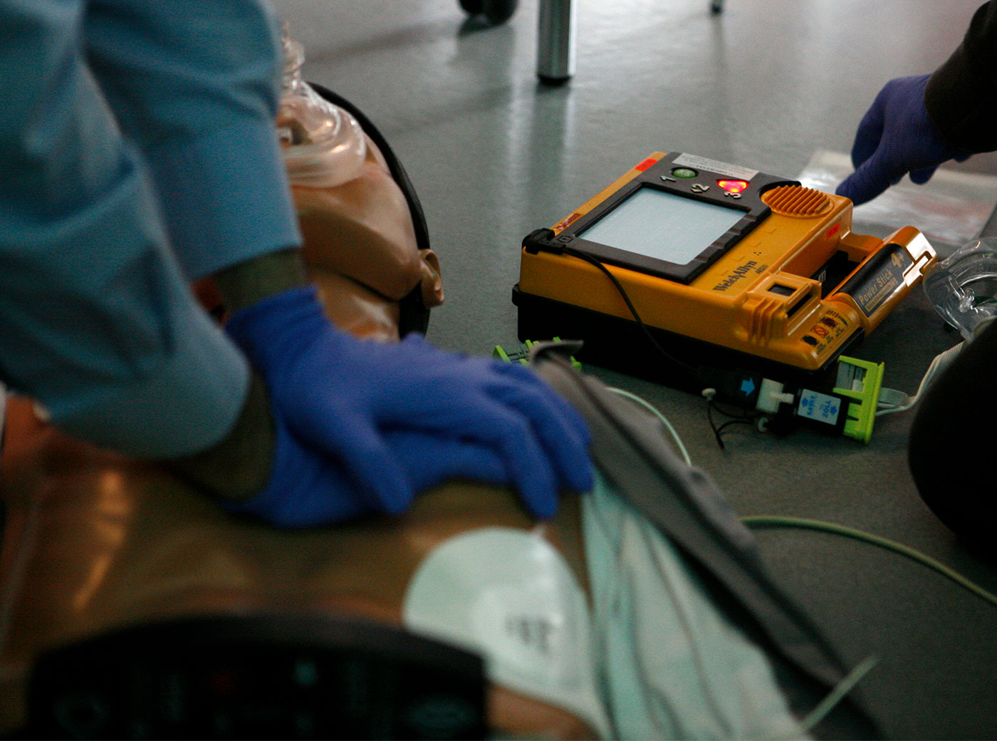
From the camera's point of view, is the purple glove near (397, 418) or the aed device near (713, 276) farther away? the aed device
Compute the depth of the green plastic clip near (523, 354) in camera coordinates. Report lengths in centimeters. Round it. approximately 94 cm
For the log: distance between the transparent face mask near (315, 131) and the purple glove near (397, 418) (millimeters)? approximately 275 mm
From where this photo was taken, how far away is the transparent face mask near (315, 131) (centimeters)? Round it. approximately 87 cm
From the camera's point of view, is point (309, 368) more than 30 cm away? yes
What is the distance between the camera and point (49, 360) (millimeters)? approximately 588 mm
